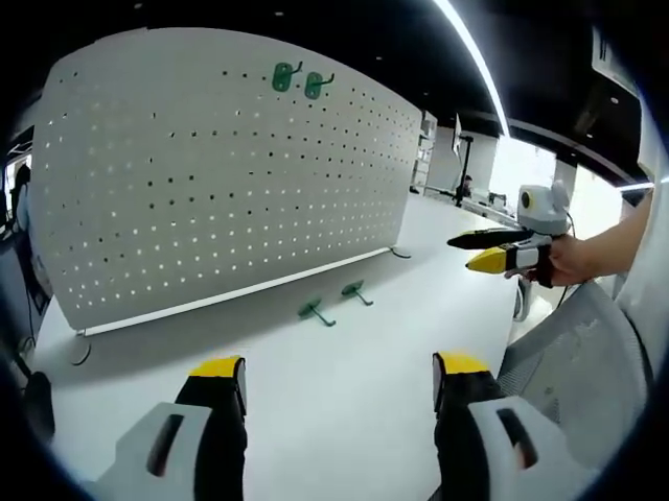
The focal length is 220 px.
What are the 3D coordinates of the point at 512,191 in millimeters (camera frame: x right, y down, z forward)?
(4106, -1485, 3801)

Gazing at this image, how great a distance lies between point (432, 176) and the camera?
4.937m

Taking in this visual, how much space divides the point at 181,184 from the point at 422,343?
0.367 metres

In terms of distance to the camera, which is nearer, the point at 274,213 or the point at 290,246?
the point at 274,213

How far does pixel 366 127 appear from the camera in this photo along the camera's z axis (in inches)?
13.52

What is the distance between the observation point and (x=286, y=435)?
14.4 cm

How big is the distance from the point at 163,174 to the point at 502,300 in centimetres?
64.6

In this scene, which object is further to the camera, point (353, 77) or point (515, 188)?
point (515, 188)

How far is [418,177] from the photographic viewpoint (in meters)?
4.286

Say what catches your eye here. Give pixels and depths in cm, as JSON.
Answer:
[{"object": "big white table", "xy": [345, 397], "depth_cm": 19.3}, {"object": "wide white pegboard", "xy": [210, 177], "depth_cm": 21.8}]

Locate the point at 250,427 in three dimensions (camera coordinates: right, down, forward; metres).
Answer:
(-0.078, 0.156, 0.143)

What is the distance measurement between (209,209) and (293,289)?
0.605ft

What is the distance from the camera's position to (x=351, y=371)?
0.741ft

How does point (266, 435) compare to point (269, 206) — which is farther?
point (269, 206)

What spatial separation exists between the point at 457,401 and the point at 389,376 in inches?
7.22

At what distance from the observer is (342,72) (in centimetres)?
25.8

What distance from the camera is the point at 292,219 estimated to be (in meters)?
0.328

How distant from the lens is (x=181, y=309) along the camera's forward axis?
0.248m
